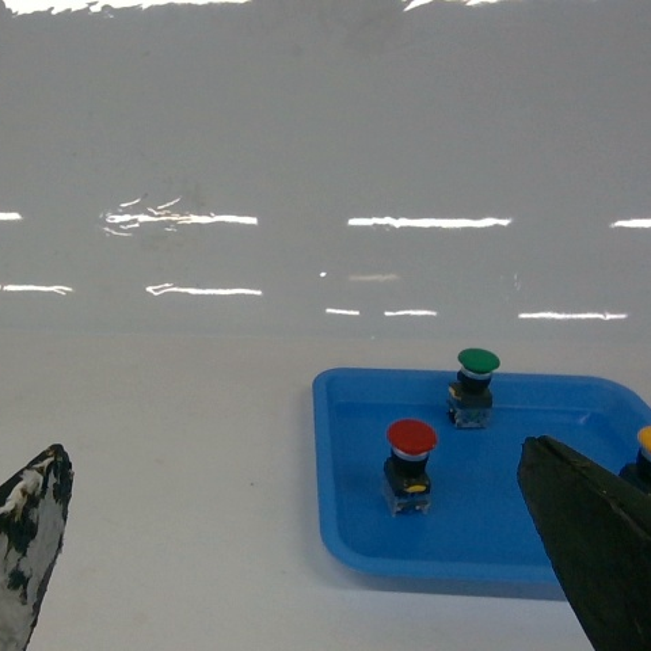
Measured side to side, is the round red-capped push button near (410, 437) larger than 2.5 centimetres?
Yes.
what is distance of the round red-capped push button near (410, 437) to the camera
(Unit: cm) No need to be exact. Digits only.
43
